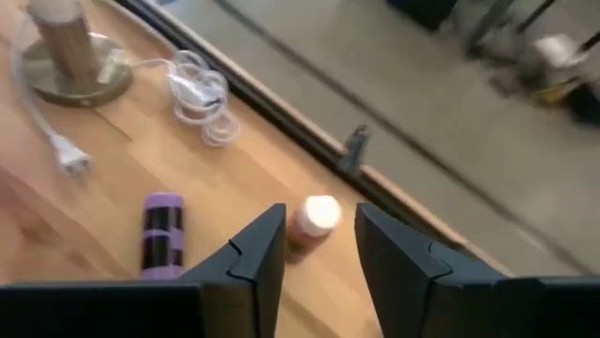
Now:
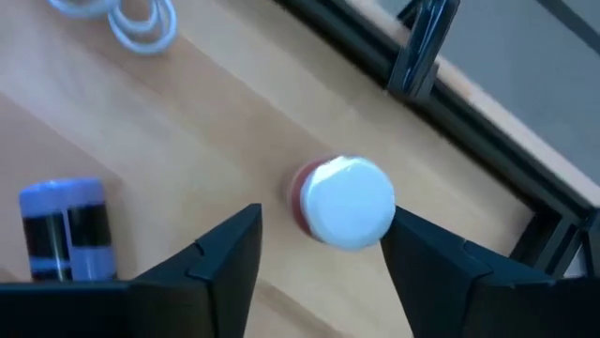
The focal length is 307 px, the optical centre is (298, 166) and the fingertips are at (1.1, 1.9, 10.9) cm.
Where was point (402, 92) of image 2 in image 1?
[344, 173]
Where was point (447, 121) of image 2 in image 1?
[367, 189]
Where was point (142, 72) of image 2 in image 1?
[209, 155]
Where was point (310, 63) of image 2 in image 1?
[297, 160]
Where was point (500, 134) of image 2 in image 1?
[396, 197]
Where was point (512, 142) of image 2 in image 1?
[403, 202]
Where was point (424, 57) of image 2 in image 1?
[354, 157]
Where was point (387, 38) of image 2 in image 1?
[337, 150]
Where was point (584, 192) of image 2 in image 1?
[449, 233]
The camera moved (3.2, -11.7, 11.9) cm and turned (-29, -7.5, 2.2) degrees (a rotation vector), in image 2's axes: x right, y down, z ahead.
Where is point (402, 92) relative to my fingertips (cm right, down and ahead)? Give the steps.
In image 1: (344, 173)
Lens distortion: small
Without the rotation = (344, 173) rotated by (29, 7.5, -2.2) degrees = (393, -1)
Parallax in y = -1 − 92 = -93 px
Pixels from centre = -1 − 166 = -167 px
Depth = (focal length × move down − pixels from centre × move ahead) ÷ parallax = (307 × (-11.7) − (-167) × 11.9) ÷ (-93) = (-3591.9 − (-1987.3)) ÷ (-93) = -1604.6 ÷ (-93) = 17.3 cm
Right of the camera = (x − centre x) × depth ÷ focal length = (402 − 298) × 17.3 ÷ 307 = 5.9 cm
Down from the camera = (y − centre y) × depth ÷ focal length = (92 − 166) × 17.3 ÷ 307 = -4.2 cm
Offset = (right, down, depth) − fingertips = (5.9, -4.2, 17.3) − (1.1, 1.9, 10.9) = (4.8, -6.1, 6.4) cm
Is that point where the fingertips would close? no
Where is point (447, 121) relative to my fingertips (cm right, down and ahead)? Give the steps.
In image 1: (367, 189)
Lens distortion: small
Without the rotation = (367, 189) rotated by (29, 7.5, -2.2) degrees = (419, 18)
Parallax in y = 18 − 121 = -103 px
Pixels from centre = 18 − 166 = -148 px
Depth = (focal length × move down − pixels from centre × move ahead) ÷ parallax = (307 × (-11.7) − (-148) × 11.9) ÷ (-103) = (-3591.9 − (-1761.2)) ÷ (-103) = -1830.7 ÷ (-103) = 17.8 cm
Right of the camera = (x − centre x) × depth ÷ focal length = (447 − 298) × 17.8 ÷ 307 = 8.6 cm
Down from the camera = (y − centre y) × depth ÷ focal length = (121 − 166) × 17.8 ÷ 307 = -2.6 cm
Offset = (right, down, depth) − fingertips = (8.6, -2.6, 17.8) − (1.1, 1.9, 10.9) = (7.5, -4.5, 6.9) cm
Is that point where the fingertips would close? no
